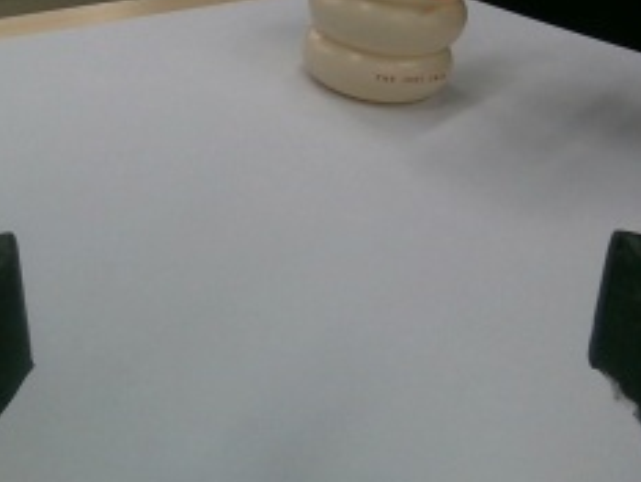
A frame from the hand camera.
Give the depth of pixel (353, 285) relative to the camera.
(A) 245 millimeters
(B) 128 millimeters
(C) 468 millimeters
A
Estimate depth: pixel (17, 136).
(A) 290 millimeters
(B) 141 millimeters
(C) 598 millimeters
A
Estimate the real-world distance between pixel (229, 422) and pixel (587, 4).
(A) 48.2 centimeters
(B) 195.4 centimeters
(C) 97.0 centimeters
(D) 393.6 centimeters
C
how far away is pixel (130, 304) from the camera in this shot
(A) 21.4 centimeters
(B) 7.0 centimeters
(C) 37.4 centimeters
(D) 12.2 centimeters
A
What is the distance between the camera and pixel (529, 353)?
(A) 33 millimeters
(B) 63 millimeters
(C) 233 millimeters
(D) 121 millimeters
C
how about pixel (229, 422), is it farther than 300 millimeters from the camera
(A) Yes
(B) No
B
